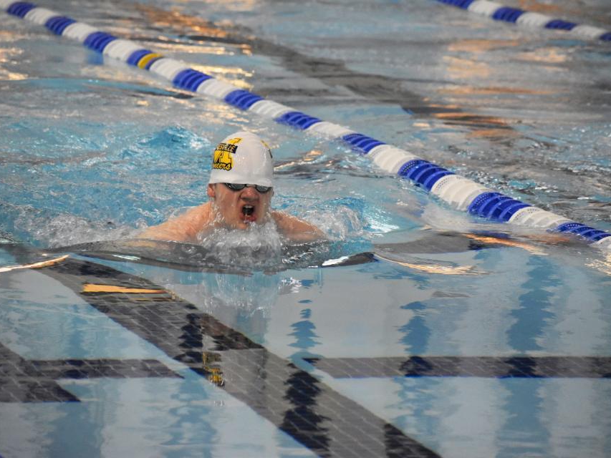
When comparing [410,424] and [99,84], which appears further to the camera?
[99,84]

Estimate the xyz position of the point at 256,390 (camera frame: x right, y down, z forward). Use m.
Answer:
(-0.13, 0.41, 5.01)

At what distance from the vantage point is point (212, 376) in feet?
16.9

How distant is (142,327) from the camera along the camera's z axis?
18.8ft

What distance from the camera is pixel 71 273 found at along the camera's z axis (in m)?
6.64

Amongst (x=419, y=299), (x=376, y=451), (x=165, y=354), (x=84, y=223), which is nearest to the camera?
(x=376, y=451)

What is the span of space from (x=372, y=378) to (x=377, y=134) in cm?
698

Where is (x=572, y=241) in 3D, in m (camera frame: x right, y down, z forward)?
(1.12, 0.05, 8.25)

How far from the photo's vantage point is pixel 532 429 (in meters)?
4.80

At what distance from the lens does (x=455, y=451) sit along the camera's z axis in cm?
457

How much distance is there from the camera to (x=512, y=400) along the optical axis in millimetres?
5090

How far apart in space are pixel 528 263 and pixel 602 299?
0.82 metres

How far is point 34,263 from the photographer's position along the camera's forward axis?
22.4 feet

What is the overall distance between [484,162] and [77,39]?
670cm

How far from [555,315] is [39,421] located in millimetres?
2347

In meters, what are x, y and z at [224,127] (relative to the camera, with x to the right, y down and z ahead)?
(-0.49, -0.62, 11.99)

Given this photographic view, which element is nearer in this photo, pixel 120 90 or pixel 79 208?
pixel 79 208

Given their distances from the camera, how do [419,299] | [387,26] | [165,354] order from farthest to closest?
[387,26] → [419,299] → [165,354]

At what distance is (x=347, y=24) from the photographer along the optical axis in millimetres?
19359

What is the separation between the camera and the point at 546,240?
8.26 meters

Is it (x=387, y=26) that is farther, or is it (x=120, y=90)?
(x=387, y=26)

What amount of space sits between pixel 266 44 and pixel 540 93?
368 centimetres

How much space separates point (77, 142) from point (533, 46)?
8.08 metres
